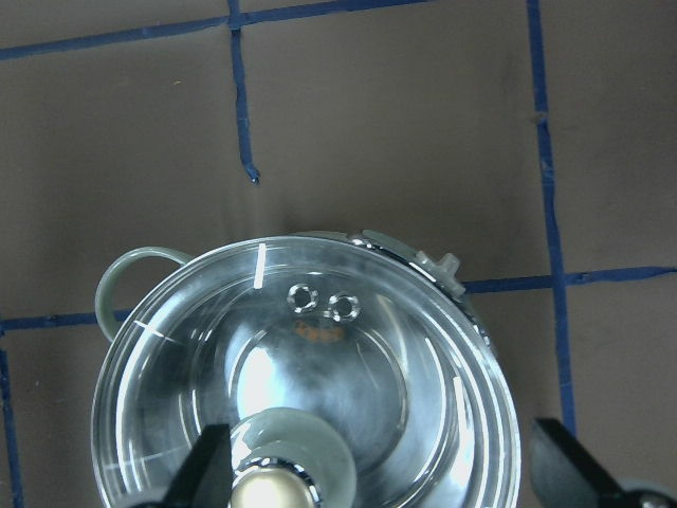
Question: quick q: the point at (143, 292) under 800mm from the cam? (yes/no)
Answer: Yes

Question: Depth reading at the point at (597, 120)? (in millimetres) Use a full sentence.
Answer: The point at (597, 120) has a depth from the camera of 381mm.

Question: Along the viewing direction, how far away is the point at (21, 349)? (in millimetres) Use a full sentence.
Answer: The point at (21, 349) has a depth from the camera of 430mm.

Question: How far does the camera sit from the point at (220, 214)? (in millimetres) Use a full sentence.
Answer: Seen from the camera, the point at (220, 214) lies at a depth of 410mm.

